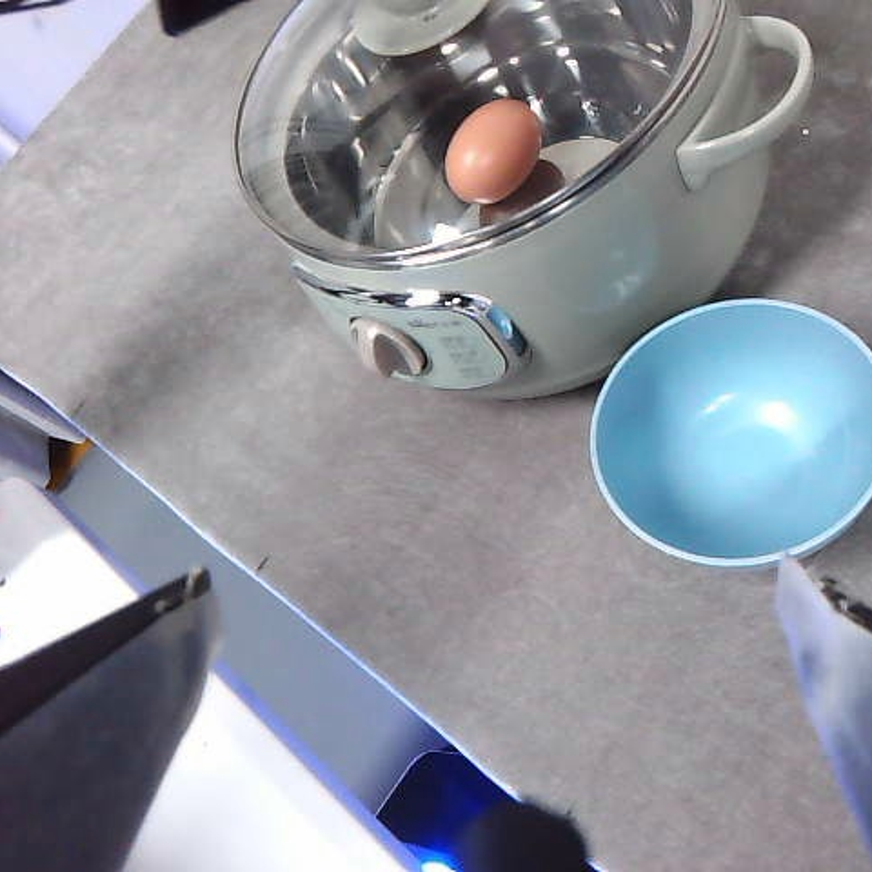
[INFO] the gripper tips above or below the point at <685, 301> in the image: below
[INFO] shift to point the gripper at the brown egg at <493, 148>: left by 0.01 m and up by 0.06 m
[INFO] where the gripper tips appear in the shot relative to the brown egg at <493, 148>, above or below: below
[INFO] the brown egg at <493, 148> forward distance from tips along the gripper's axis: 0.33 m
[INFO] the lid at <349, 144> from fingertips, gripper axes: left by 0.09 m, up by 0.06 m and forward by 0.37 m
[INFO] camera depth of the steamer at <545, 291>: 0.35 m
